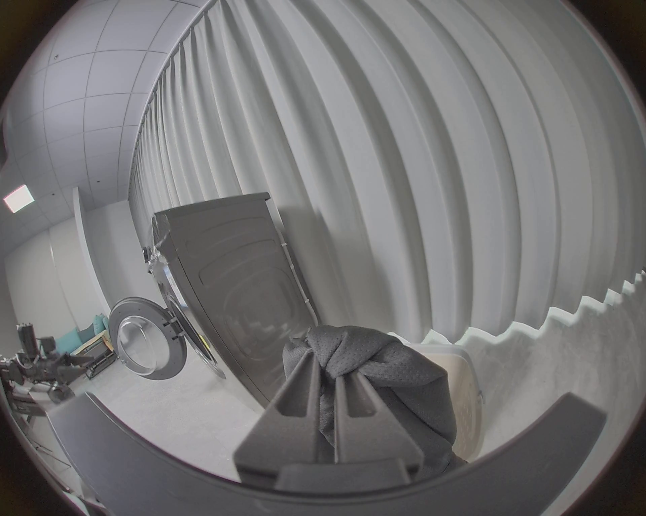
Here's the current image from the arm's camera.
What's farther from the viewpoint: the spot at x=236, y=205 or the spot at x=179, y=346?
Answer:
The spot at x=179, y=346
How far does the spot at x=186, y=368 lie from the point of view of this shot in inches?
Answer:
~40.7 in
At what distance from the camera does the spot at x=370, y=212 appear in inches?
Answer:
~26.3 in
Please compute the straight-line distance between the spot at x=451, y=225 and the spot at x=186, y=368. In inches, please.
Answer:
~75.3 in
